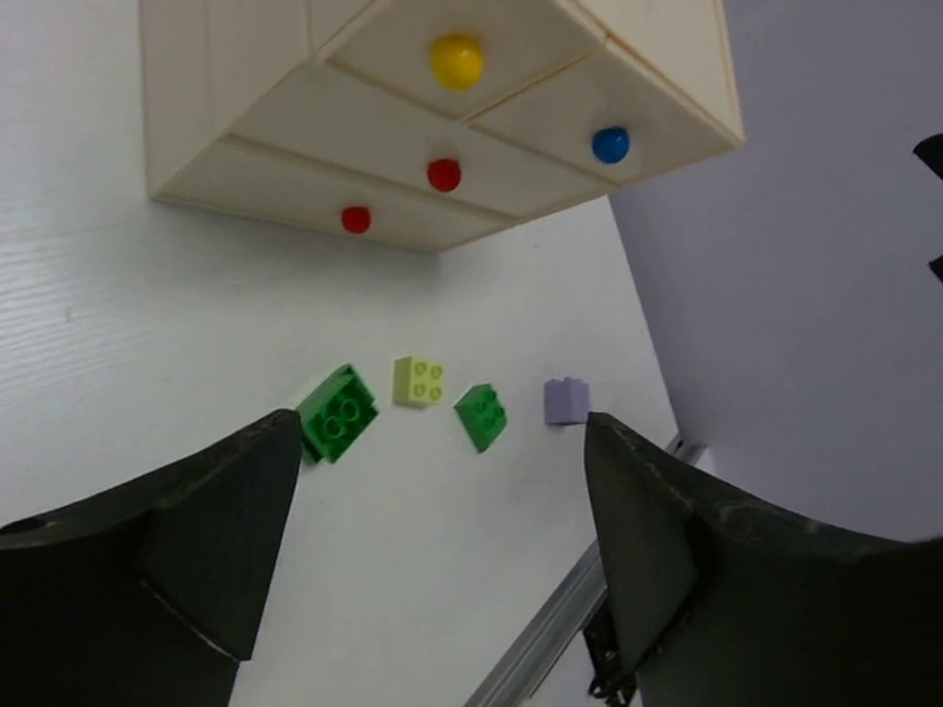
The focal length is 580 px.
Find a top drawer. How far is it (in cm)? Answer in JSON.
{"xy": [528, 37], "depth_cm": 20.2}
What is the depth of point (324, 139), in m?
0.27
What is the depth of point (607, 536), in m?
0.12
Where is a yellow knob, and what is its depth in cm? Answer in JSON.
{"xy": [457, 52], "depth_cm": 19.9}
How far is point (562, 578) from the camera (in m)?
0.54
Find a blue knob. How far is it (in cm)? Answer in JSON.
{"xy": [610, 143], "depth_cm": 28.5}
